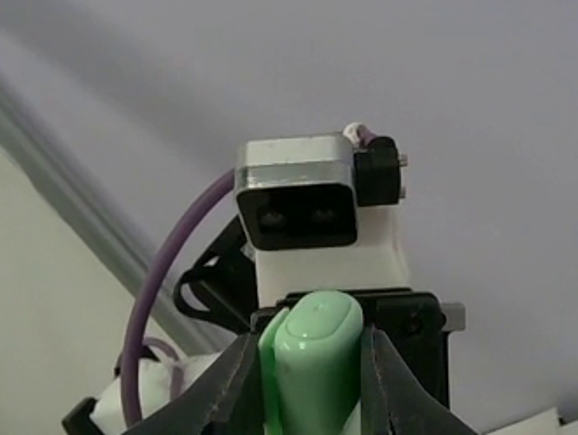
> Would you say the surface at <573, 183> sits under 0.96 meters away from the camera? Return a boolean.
True
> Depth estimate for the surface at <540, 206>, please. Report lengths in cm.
61.8 centimeters.
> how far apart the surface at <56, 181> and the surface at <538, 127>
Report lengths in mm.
458 millimeters.
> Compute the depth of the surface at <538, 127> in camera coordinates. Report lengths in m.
0.589 meters.
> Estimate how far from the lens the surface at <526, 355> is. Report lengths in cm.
69.0 centimeters.
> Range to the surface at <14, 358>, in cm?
81.8 centimeters.
